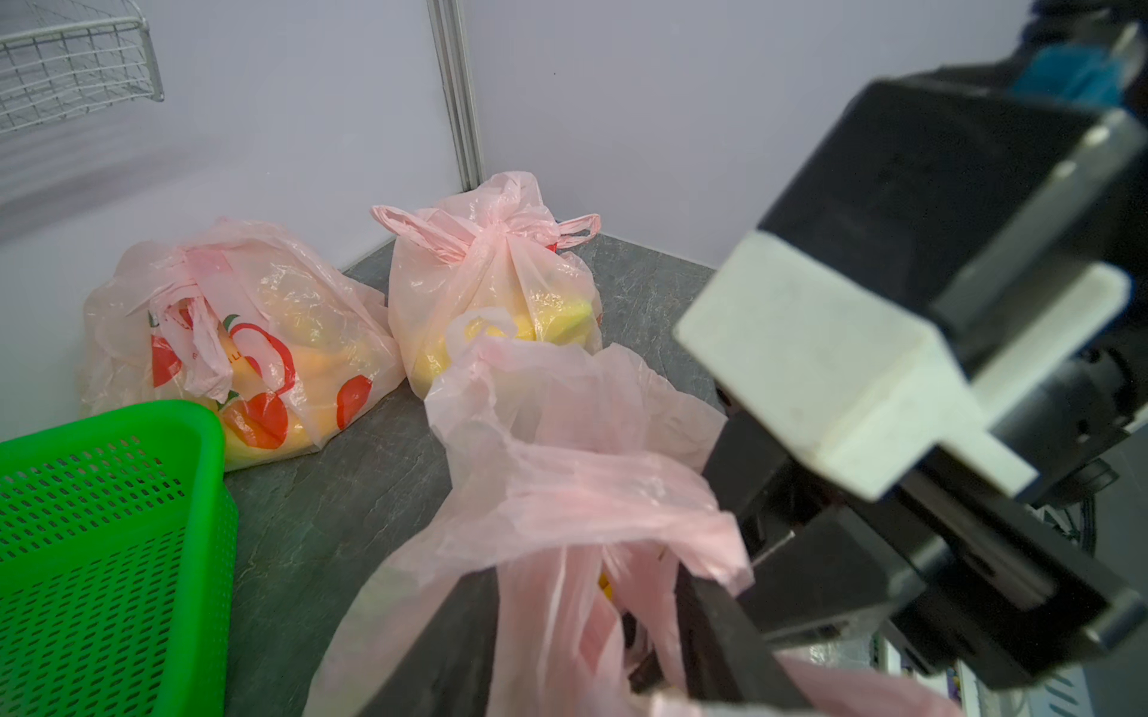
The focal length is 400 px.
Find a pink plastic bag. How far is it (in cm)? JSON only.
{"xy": [476, 250], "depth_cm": 37.0}
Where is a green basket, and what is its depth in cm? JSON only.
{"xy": [117, 506], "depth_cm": 32.2}
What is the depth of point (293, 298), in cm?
37.4
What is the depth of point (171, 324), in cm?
32.2
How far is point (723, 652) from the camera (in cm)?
6.7
